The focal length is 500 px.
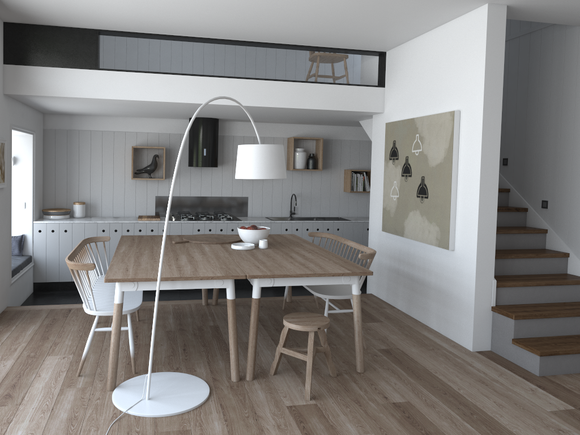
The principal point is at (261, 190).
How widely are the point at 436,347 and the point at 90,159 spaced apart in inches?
197

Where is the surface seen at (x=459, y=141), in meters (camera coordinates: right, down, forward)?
(1.73, -0.43, 4.37)

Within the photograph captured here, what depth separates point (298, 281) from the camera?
3.58 meters

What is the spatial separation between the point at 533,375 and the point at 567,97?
2624mm

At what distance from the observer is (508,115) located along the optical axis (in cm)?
549

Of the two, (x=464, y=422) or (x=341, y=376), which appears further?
(x=341, y=376)

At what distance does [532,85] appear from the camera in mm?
5167

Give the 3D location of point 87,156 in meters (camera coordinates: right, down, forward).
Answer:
(-2.39, -0.48, 6.90)

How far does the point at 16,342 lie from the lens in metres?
4.13

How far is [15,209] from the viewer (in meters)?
6.21

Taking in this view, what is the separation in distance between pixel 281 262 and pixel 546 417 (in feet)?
6.49

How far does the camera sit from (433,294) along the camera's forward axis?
4734 millimetres

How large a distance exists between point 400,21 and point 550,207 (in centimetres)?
234

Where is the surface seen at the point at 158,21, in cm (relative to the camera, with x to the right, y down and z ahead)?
(-97, -160, 475)

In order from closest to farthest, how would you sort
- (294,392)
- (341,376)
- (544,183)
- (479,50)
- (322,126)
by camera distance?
(294,392) < (341,376) < (479,50) < (544,183) < (322,126)

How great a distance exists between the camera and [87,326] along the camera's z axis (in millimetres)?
4577

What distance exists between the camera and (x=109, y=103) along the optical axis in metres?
5.53

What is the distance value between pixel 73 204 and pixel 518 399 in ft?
18.3

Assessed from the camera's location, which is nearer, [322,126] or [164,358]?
[164,358]

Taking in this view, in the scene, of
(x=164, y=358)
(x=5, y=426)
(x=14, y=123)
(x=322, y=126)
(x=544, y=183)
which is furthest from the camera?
(x=322, y=126)

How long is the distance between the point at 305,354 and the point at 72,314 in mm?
2666

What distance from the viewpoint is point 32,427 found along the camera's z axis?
2.81 m

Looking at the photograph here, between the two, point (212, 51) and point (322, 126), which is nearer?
point (212, 51)
